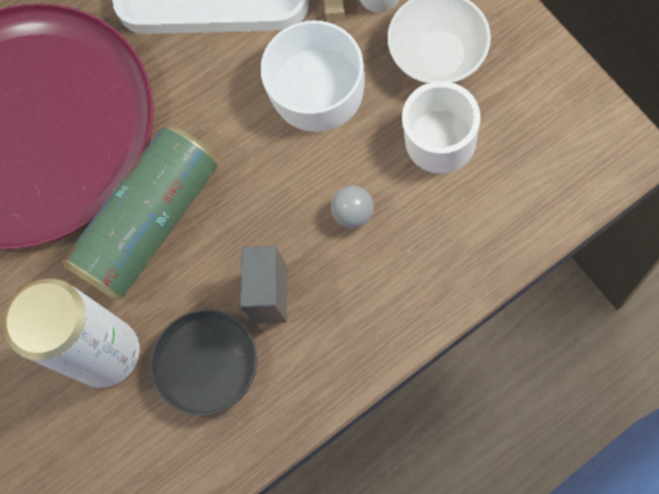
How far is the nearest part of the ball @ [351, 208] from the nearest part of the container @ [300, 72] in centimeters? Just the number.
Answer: 6
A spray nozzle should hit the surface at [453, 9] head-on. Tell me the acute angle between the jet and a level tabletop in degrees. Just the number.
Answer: 30
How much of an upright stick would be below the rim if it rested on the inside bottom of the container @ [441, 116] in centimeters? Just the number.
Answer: 5
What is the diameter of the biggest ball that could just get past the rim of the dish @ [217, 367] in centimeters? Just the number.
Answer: 8
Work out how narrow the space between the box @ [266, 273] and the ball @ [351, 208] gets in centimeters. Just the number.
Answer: 5
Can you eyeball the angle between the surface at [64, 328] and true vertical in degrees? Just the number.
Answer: 89
